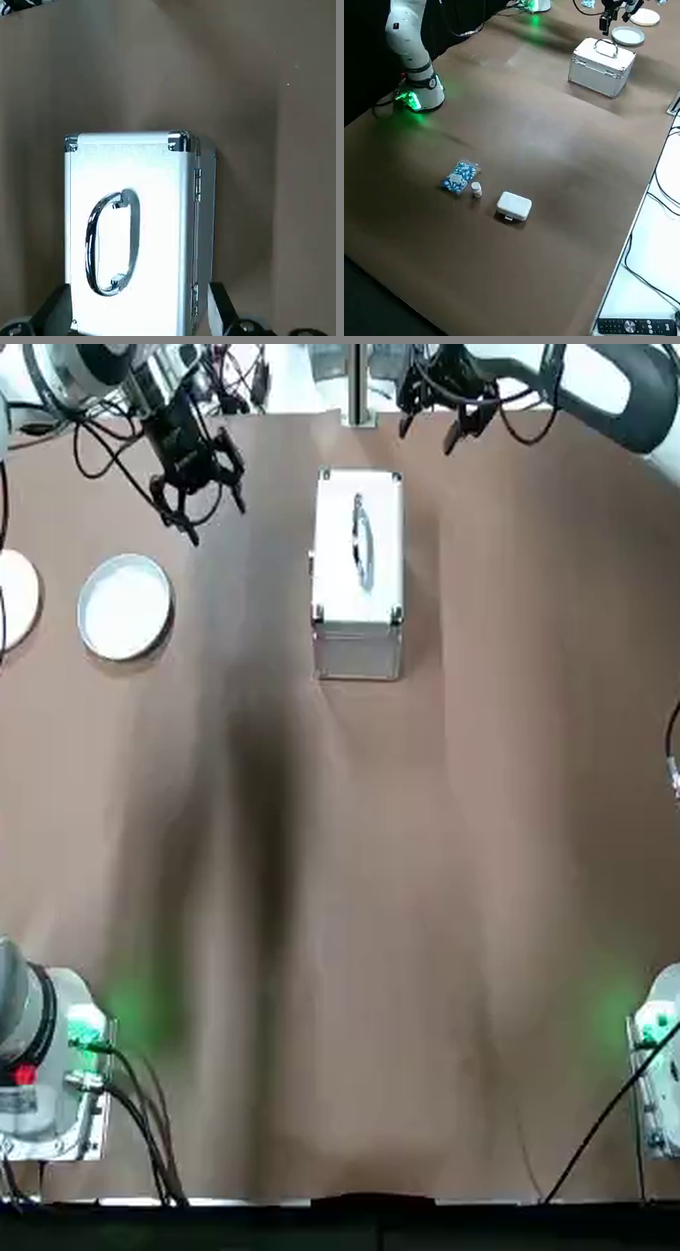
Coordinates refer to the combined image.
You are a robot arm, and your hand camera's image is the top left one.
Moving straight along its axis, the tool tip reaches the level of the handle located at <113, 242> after 0.18 m.
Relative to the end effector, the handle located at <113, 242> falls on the left.
